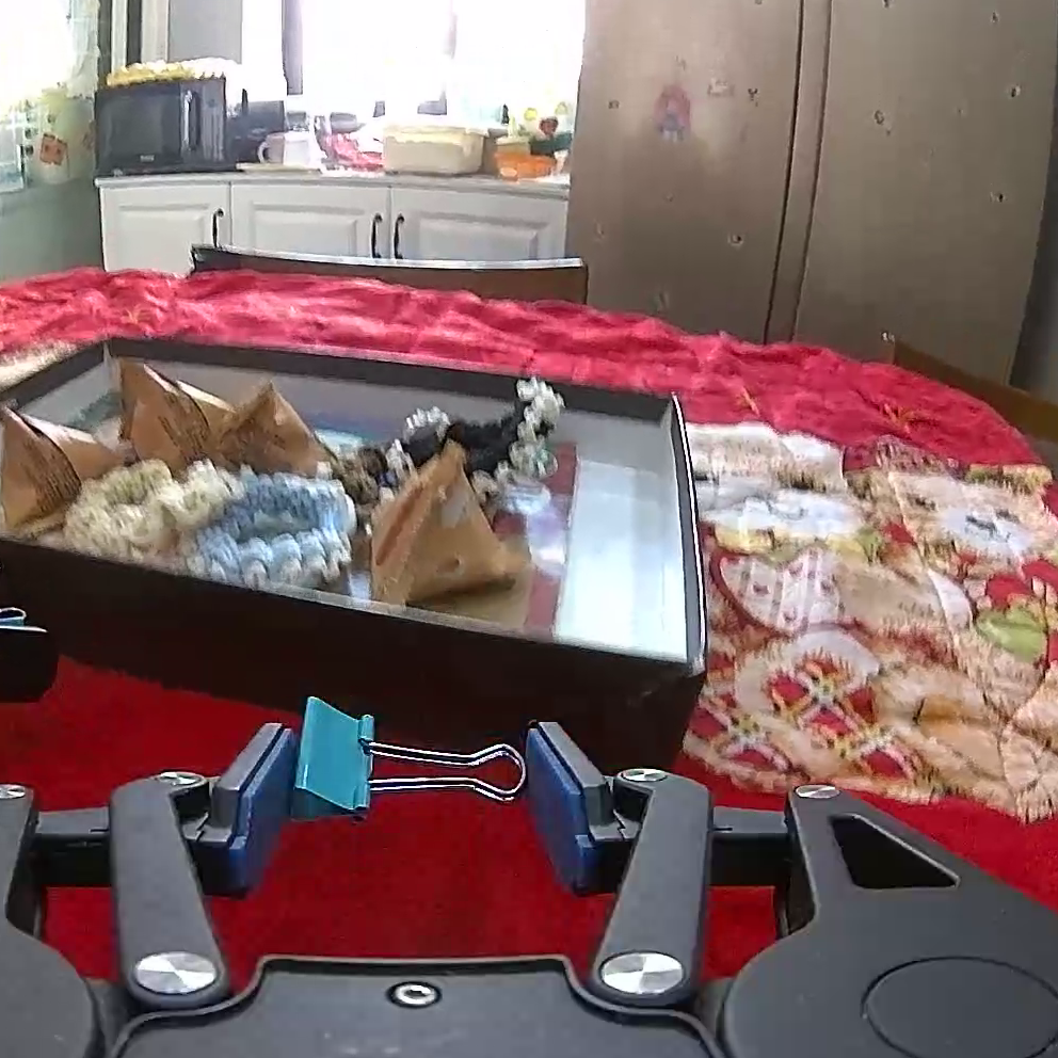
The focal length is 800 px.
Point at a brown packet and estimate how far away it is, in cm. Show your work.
Position in the image: (431, 539)
Edges: (370, 571), (482, 509)
Apparent size = sqrt((482 - 370)**2 + (571 - 509)**2) = 128 px
Actual size ~ 4.1 cm
Depth = focal length * actual size / apparent size = 800 * 4.1 / 128 = 25.6 cm
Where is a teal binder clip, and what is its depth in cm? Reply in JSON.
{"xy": [337, 746], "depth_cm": 13.0}
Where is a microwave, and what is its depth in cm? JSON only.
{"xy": [153, 125], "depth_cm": 190.7}
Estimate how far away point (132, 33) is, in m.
2.040
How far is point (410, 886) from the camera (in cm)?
17.5
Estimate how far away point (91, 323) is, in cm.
58.9
